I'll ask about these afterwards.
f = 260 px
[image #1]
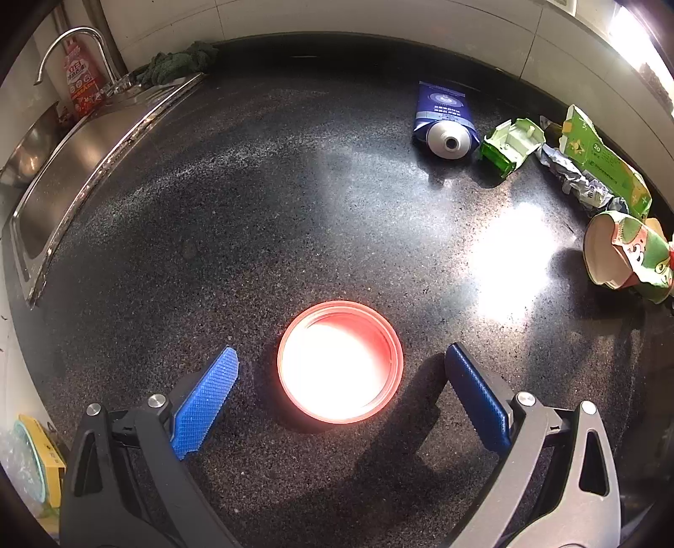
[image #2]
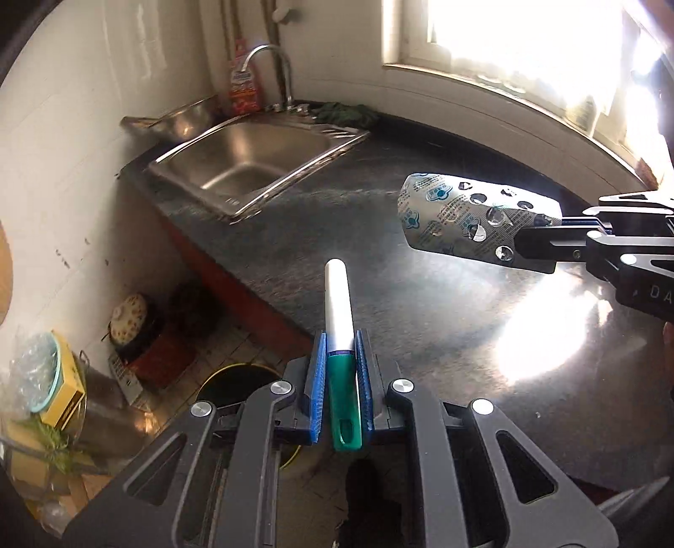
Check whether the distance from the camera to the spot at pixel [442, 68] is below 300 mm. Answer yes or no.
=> No.
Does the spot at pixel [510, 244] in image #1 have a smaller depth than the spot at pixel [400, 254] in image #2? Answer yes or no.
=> Yes.
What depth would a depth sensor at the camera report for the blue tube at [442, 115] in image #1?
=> 177 mm.
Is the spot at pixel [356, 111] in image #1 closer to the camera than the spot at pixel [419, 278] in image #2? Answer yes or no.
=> Yes.
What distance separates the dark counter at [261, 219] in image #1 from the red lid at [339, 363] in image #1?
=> 94 mm.
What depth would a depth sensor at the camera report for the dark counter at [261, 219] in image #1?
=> 148 mm.
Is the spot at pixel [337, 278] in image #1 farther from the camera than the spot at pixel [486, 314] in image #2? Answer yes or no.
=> No.
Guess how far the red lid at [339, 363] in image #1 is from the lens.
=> 105 mm.
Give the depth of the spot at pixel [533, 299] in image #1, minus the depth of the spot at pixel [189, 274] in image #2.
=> -966 mm.
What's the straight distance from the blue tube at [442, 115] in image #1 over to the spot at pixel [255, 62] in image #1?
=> 298 mm.
